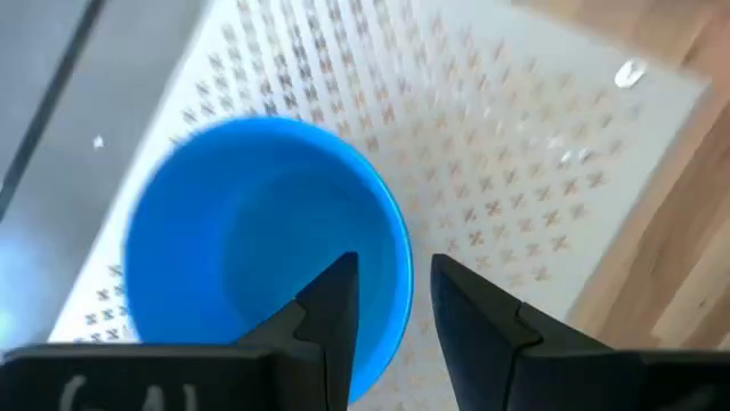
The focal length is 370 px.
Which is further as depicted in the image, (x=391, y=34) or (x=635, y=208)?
(x=391, y=34)

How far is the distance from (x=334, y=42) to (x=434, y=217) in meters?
0.168

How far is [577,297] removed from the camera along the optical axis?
30.6 centimetres

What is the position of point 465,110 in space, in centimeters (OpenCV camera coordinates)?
(8.6, -8.7, 32.4)

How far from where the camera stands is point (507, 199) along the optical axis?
318 millimetres

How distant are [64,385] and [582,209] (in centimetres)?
34.2

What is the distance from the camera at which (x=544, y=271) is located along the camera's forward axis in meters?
0.312

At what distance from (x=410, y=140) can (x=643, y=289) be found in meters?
0.228

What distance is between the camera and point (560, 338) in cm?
6.2

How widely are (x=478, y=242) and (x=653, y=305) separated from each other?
14.5 centimetres

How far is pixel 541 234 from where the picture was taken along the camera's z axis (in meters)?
0.312

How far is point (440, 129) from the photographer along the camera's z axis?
32.9 cm

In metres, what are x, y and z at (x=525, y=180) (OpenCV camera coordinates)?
(0.134, -0.024, 0.315)

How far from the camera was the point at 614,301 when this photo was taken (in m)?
0.301

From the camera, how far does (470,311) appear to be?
3.04 inches
